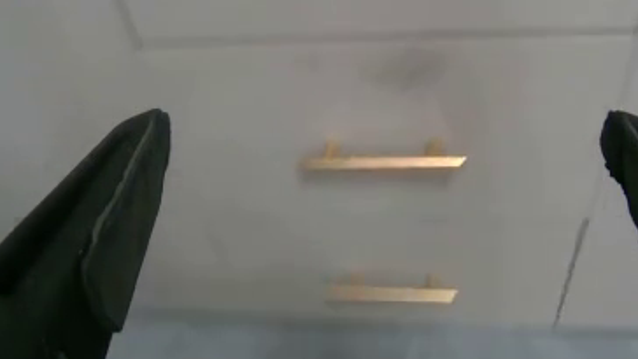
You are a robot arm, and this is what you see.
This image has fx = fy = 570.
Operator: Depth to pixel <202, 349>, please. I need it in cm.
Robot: The depth is 84.9cm.
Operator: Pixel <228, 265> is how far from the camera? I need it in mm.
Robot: It's roughly 681mm from the lens.
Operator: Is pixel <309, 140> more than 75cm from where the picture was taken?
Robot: no
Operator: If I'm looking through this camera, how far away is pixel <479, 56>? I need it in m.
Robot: 0.428m.
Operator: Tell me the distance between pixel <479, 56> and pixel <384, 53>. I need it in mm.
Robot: It comes to 72mm.
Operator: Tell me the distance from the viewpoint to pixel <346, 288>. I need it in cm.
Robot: Estimated at 66.9cm.
